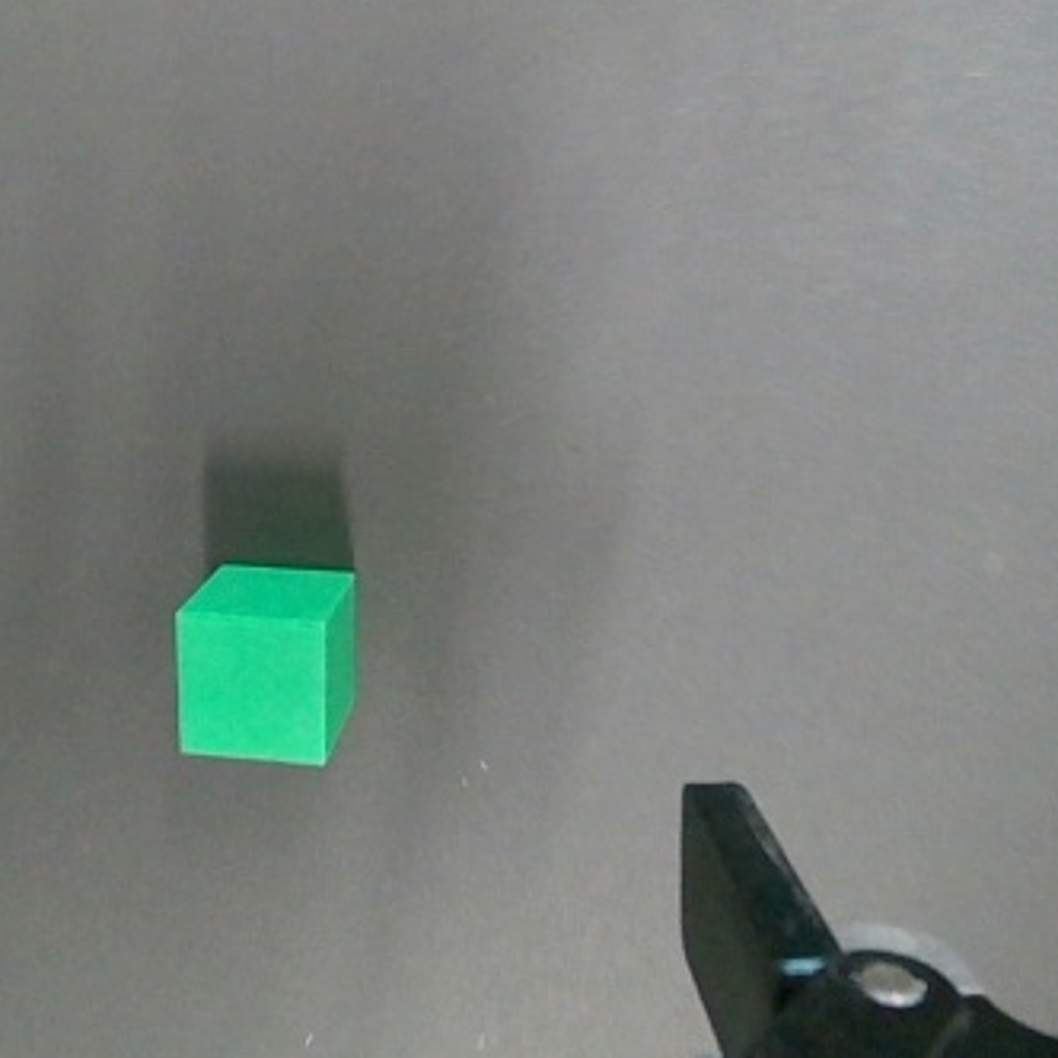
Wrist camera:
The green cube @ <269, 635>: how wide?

4.1cm.

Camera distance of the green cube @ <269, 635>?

27.8cm.

